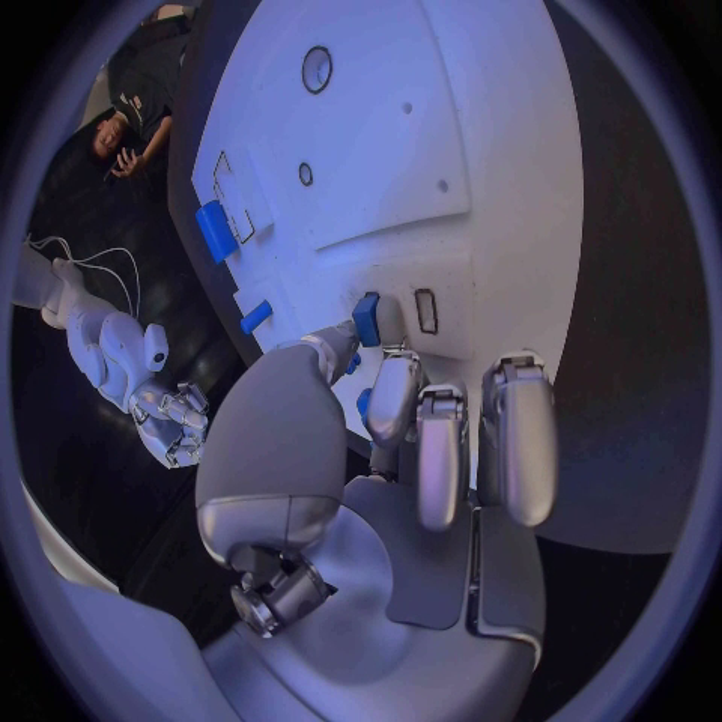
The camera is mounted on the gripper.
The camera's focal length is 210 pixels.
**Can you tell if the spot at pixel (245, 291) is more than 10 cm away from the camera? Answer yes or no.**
yes

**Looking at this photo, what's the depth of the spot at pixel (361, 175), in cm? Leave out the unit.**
8.8

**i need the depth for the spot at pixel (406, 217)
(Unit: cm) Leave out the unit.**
8.8

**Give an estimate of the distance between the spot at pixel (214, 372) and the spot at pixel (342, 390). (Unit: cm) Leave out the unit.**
116.9

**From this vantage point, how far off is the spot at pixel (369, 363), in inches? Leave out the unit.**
7.4

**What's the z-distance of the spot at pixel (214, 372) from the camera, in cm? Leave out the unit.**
103.7

